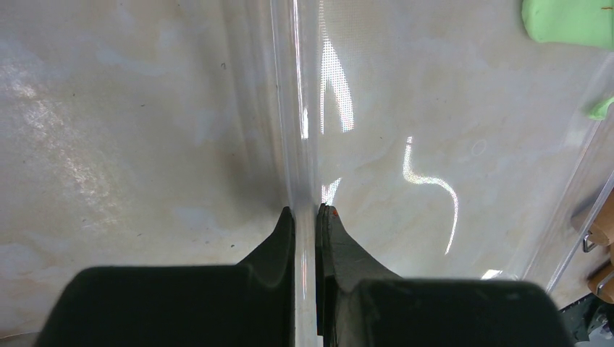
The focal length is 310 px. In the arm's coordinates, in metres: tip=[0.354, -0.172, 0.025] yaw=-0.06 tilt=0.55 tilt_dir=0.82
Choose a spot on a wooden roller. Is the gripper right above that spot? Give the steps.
Wooden roller: pixel (595, 238)
Spot straight below the gripper: (306, 205)
Offset right in the image ≈ 0.256 m
Offset up in the image ≈ -0.083 m
Image right, in the arm's axes = (cos(yaw), sin(yaw)) = (cos(-0.06), sin(-0.06)) = (0.998, -0.060)
Image up, in the arm's axes = (-sin(yaw), cos(yaw)) = (0.060, 0.998)
Move = offset right × image right + offset up × image up = 0.256 × (0.998, -0.060) + (-0.083) × (0.060, 0.998) = (0.251, -0.098) m
Target = tip + move = (0.354, -0.172) + (0.251, -0.098) = (0.605, -0.270) m
Distance to move = √(0.251² + (-0.098)²) = 0.269 m
Lined up (within 0.02 m)? 0.269 ≥ 0.02, so no
